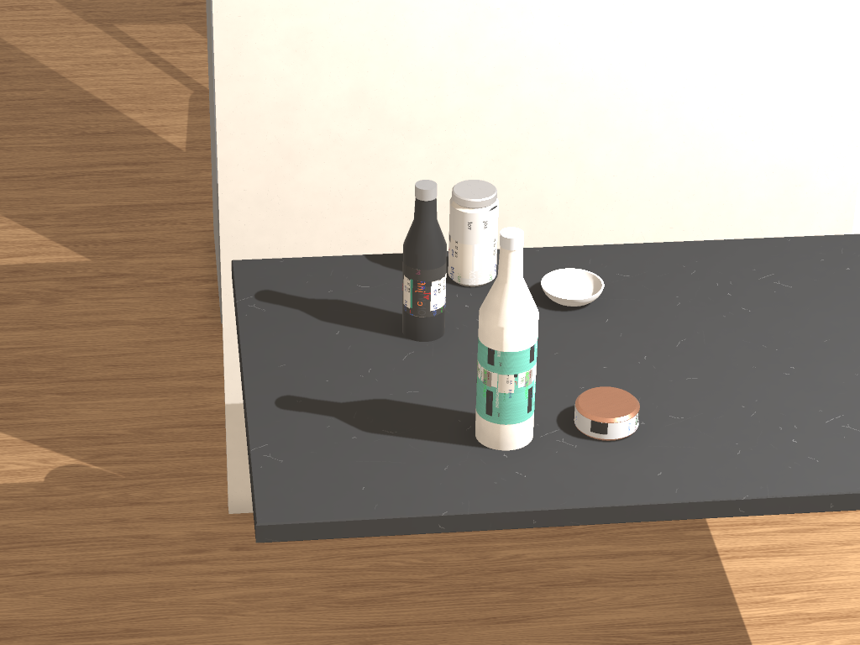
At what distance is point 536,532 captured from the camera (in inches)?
157.12

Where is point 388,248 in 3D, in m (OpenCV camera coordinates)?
(-0.066, -0.118, 3.795)

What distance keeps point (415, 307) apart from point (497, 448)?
0.295m

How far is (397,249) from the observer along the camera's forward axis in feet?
12.462

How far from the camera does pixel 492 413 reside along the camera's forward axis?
307.1 centimetres

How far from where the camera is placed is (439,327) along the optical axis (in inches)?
130.89

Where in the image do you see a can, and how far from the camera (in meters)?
(606, 413), 3.111 meters

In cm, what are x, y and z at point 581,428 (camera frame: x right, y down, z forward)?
(19.9, 13.9, 312.5)

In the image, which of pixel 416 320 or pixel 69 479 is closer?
pixel 416 320

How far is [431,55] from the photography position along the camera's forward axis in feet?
11.913

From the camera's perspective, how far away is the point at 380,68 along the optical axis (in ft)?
11.918

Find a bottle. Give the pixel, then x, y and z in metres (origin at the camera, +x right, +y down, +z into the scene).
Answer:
(424, 270), at (-0.007, -0.072, 3.266)

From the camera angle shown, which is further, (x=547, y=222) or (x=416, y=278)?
(x=547, y=222)

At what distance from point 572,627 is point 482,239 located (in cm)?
71.5

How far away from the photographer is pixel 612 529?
13.132ft

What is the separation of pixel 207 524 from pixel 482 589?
0.487 metres

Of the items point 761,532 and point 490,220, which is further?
point 761,532

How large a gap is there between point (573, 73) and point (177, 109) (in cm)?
185.9

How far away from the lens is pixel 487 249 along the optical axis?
11.248 feet
